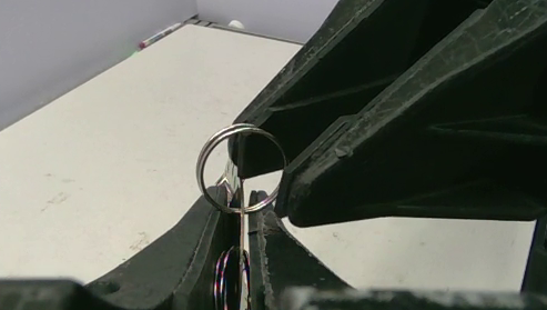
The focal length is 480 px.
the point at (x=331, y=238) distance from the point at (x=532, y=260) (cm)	19.4
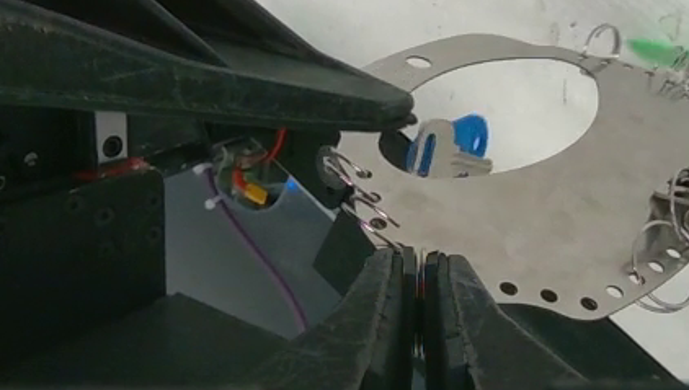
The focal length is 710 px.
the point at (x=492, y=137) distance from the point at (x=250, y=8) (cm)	25.4
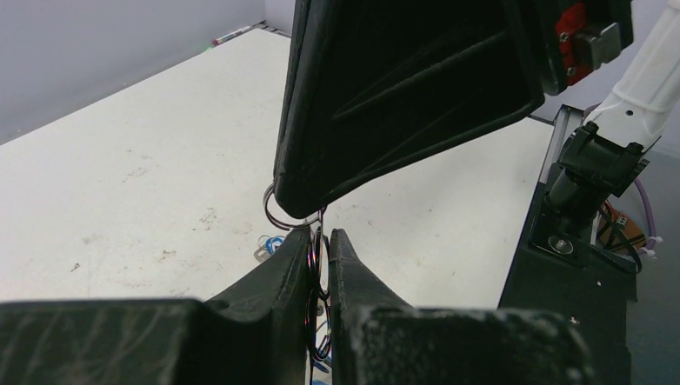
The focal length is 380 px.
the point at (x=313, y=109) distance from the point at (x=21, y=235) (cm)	50.7
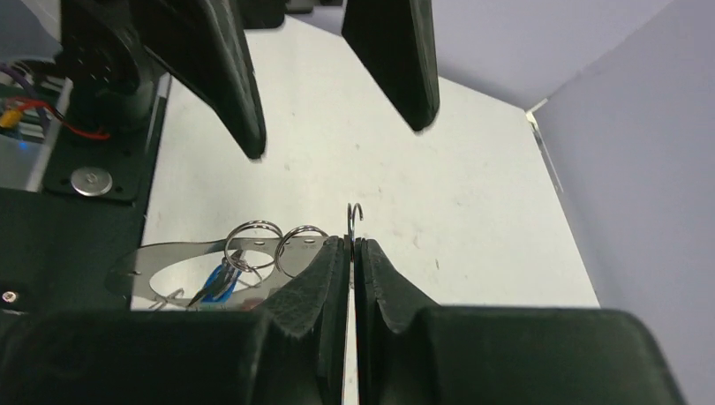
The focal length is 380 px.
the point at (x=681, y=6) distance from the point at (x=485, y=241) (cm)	54.0
